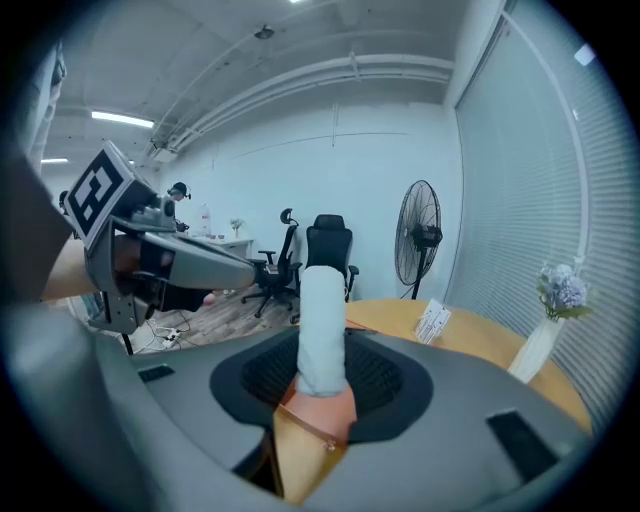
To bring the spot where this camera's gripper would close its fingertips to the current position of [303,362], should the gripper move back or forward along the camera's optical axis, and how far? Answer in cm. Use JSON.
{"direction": "back", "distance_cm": 2.0}

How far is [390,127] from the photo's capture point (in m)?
1.387

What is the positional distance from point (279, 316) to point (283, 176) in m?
1.885

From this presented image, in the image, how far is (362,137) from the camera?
1.530 m

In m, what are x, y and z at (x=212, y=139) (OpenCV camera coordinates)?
(-2.440, -2.577, 2.502)

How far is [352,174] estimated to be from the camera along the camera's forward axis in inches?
64.98

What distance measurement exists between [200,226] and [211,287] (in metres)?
3.831

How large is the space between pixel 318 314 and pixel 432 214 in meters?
1.684

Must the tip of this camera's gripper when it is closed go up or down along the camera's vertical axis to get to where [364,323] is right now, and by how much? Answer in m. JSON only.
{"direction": "down", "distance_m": 0.199}

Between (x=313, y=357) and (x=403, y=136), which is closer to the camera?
(x=313, y=357)

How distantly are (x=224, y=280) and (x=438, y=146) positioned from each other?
2165 millimetres

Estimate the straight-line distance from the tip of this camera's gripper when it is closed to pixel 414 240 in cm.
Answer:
120.3

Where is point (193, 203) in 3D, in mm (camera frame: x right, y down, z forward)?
(-3001, -1169, 2865)

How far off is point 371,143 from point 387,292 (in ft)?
5.927

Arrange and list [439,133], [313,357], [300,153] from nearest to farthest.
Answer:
[313,357]
[439,133]
[300,153]

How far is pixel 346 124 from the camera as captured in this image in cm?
156.4

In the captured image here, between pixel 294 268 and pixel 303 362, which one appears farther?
pixel 294 268

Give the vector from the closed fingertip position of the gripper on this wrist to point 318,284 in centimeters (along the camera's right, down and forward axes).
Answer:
(0.6, -3.0, 0.2)

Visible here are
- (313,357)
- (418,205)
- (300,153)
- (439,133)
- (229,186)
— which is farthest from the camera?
(229,186)

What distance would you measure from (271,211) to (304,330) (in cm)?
226.0

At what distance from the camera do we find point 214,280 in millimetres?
110

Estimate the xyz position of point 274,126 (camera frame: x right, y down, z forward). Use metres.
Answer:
(-0.717, -2.001, 1.920)

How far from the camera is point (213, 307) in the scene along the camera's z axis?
1671 millimetres

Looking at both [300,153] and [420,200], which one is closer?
[420,200]

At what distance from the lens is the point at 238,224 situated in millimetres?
2307

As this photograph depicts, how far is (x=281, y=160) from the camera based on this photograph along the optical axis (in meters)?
1.955

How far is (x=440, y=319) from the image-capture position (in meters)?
0.352
